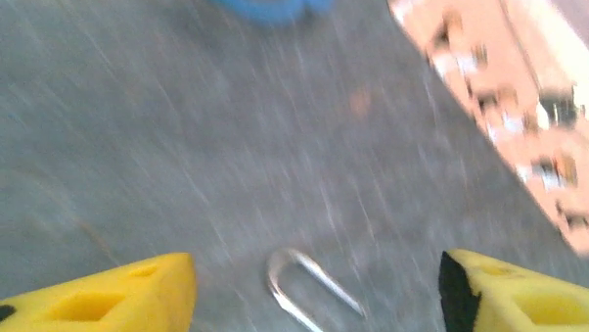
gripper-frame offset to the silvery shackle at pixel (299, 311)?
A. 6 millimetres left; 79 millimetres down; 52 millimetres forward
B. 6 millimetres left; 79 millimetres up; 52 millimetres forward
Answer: A.
